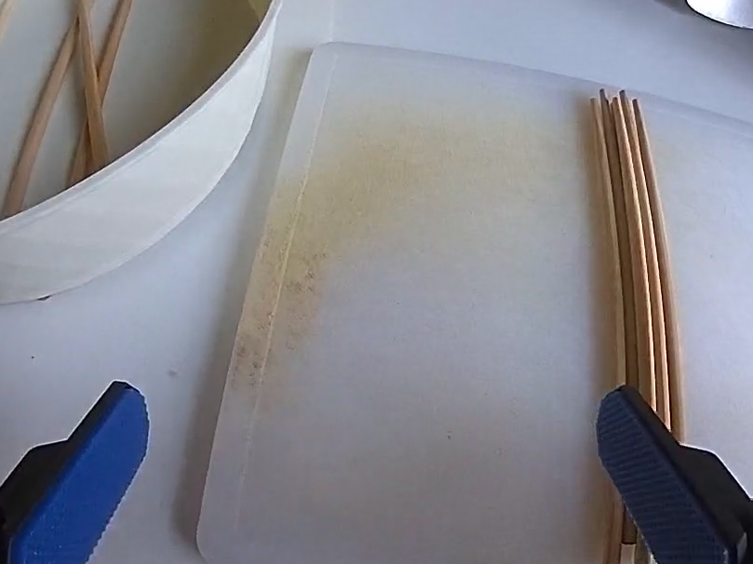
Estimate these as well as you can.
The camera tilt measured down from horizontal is 62°.
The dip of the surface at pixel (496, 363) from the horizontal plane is 1°.
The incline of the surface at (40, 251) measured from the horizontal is 79°.
